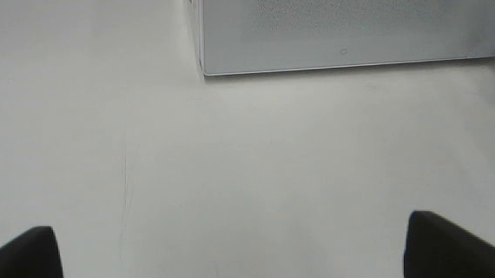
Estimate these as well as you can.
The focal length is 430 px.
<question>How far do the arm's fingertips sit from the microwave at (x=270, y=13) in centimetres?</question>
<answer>38.0 cm, roughly.</answer>
